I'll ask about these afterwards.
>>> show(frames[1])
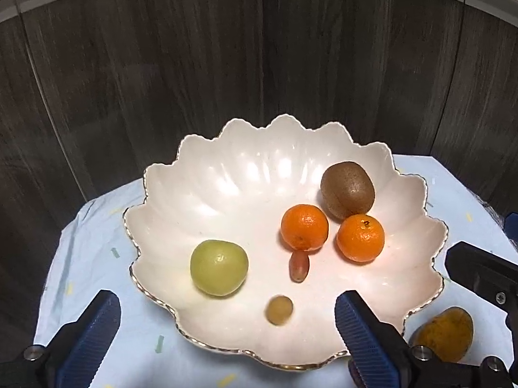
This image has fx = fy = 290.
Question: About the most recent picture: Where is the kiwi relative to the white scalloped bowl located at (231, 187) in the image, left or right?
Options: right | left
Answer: right

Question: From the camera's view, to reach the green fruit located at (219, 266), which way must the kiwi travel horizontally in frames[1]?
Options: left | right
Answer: left

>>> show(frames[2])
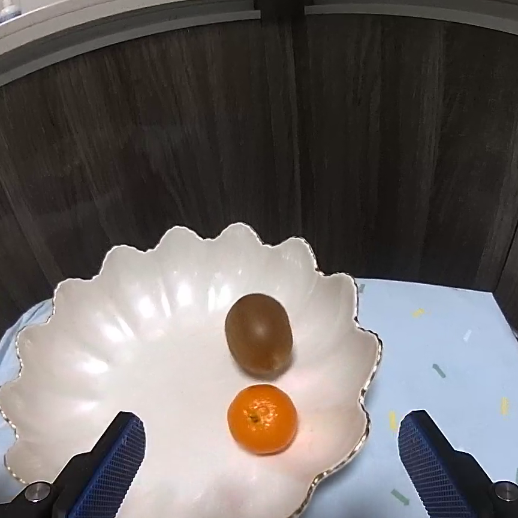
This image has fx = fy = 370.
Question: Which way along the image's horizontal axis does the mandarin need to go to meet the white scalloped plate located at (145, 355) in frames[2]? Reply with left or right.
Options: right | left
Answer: left

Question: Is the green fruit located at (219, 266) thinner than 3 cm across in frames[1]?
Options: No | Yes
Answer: No

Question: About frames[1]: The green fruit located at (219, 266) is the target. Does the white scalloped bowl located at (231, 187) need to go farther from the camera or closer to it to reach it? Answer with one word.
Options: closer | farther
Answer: closer

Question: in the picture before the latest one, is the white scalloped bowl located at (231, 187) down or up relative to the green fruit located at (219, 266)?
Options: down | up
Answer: up

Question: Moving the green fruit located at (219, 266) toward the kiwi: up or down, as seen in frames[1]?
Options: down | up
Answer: up

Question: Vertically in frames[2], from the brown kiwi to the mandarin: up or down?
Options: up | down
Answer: down

